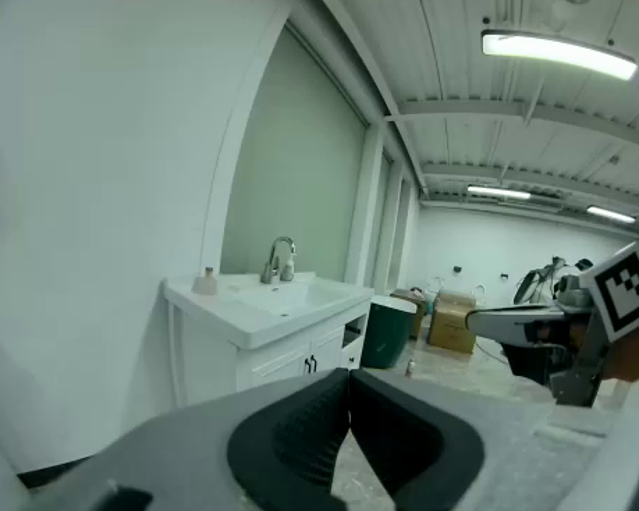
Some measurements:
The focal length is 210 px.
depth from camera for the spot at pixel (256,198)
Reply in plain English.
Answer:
Around 125.3cm.
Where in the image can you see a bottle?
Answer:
(206,281)
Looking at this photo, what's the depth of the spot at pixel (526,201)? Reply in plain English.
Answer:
It's 316.6cm away.
